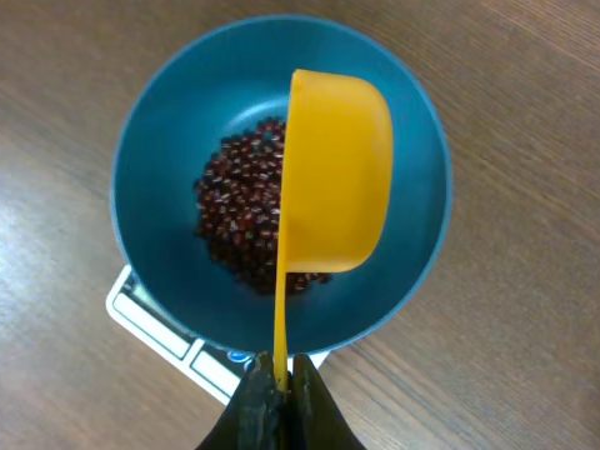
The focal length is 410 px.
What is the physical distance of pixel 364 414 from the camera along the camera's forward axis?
0.952 feet

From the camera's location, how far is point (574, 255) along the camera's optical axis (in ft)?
0.92

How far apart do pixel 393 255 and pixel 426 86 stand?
141 millimetres

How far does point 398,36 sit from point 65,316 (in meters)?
0.34

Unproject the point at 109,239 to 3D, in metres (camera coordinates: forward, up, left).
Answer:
(0.314, -0.011, 0.150)

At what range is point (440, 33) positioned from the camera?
296mm

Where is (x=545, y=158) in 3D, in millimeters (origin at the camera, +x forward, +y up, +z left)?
(285, 47, -171)

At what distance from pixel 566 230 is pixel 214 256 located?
0.24 metres

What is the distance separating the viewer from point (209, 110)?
24.8 cm

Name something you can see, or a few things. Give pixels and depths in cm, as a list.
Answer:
- yellow scoop [335, 169]: 11.3 cm
- bowl [160, 150]: 23.2 cm
- beans [241, 213]: 25.6 cm

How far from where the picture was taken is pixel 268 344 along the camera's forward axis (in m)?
0.20

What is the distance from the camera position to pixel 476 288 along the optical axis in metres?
0.29

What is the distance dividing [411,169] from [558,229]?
0.447 ft

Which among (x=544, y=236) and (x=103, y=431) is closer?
(x=544, y=236)

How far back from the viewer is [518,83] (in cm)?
28.9

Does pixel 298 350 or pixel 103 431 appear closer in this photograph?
pixel 298 350

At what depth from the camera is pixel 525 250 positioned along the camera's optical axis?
11.19 inches

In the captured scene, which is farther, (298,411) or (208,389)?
(208,389)
